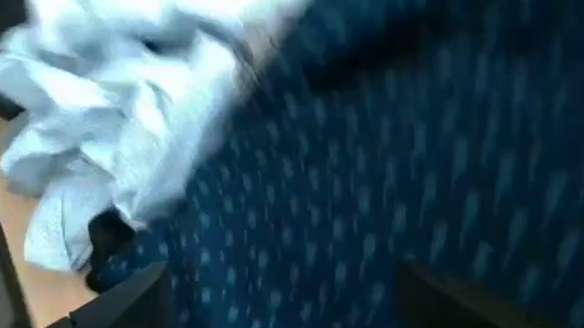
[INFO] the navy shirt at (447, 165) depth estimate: 0.17 m
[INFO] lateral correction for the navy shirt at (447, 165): right
